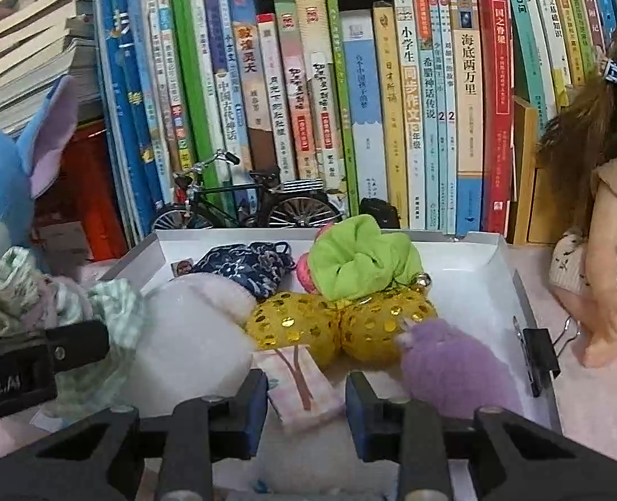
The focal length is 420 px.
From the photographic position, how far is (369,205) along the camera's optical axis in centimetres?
39.3

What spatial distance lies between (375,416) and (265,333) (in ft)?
0.386

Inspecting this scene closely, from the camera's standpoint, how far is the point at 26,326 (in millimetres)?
146

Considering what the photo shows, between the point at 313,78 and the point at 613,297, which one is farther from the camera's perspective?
the point at 313,78

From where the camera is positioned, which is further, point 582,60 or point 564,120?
point 582,60

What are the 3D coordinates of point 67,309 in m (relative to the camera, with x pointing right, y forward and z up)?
(-0.109, 0.166, -0.025)

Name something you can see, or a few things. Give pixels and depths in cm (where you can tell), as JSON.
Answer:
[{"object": "lime green scrunchie", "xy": [361, 259], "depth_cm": 25.1}, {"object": "black binder clip", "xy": [538, 358], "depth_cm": 18.2}, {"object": "dark blue patterned pouch", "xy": [248, 267]}, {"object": "shallow white tray", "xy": [502, 259], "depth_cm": 27.6}, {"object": "fluffy white plush", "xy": [192, 338], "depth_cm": 20.0}, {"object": "furry purple toy", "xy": [451, 366], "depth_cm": 15.0}]

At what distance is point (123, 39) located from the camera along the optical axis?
0.304 meters

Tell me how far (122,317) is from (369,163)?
263 millimetres

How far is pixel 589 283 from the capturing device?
0.746 ft

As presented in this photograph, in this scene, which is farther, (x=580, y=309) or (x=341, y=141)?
(x=341, y=141)

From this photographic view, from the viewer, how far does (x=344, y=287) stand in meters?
0.238

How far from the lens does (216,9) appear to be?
1.017 feet

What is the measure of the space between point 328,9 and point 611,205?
0.861 ft

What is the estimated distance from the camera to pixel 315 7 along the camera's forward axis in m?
0.306

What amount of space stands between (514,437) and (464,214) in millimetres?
322

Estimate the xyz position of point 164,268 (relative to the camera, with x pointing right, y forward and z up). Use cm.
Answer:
(-12.4, 34.8, -1.4)

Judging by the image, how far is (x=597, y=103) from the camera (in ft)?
0.734
